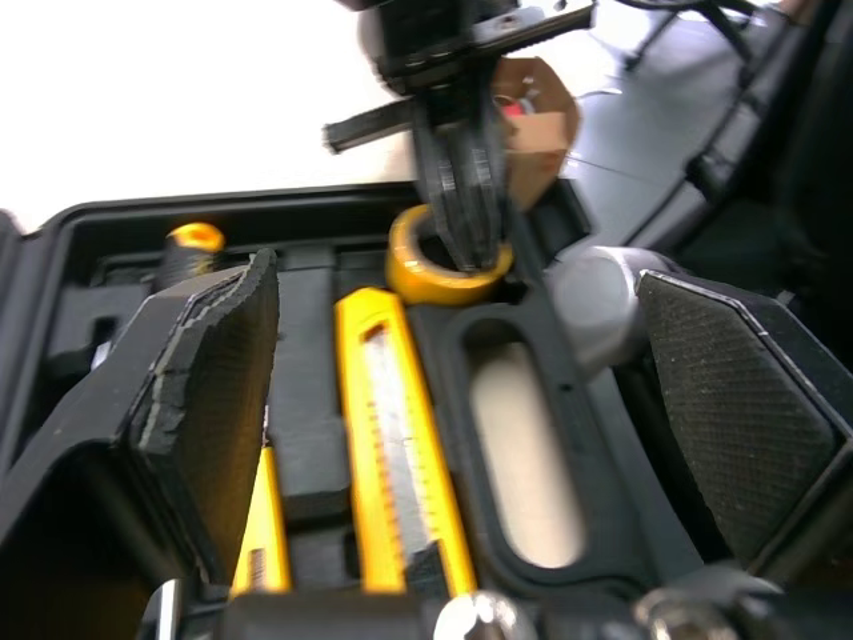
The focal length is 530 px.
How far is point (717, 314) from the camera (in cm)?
7.5
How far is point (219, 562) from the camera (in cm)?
6.6
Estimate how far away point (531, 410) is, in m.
0.212
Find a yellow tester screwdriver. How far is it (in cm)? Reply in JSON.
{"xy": [404, 500], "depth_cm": 18.2}
